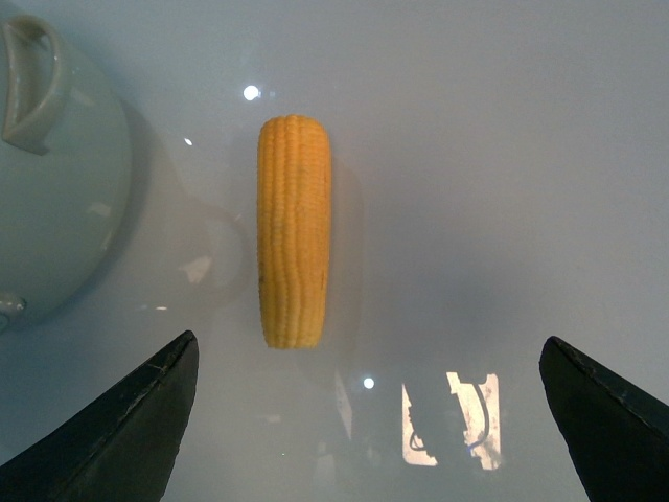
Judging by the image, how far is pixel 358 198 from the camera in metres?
0.302

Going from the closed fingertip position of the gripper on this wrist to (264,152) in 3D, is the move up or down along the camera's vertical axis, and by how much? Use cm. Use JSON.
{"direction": "up", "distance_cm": 8.9}

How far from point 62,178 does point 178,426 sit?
0.235 m

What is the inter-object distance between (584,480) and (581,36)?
32.0 centimetres

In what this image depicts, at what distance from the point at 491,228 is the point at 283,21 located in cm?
23.5

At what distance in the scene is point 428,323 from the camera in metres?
0.284

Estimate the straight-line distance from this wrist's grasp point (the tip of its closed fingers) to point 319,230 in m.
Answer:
0.165

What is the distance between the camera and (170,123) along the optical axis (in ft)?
1.120

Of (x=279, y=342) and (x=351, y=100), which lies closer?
(x=279, y=342)

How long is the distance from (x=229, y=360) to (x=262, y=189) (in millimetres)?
130

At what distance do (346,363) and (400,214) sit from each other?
11.1 cm

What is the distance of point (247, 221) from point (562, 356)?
0.845 ft

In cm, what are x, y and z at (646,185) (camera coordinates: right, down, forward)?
(20.7, -4.7, 27.4)

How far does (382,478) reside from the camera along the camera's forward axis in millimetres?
278

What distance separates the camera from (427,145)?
0.987 feet

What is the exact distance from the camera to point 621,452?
0.075 m

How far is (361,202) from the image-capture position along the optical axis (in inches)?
11.85

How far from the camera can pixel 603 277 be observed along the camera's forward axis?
0.889 feet

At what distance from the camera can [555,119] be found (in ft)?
0.951

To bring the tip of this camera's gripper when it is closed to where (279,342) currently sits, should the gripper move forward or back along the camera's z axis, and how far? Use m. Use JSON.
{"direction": "forward", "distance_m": 0.153}

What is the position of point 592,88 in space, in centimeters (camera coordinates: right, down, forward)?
(18.1, -11.8, 28.9)

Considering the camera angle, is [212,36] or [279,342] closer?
[279,342]

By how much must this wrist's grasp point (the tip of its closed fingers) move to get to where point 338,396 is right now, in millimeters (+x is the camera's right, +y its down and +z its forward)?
(-5, 75, 188)

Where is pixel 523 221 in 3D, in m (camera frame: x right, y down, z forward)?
(0.129, -0.024, 0.284)
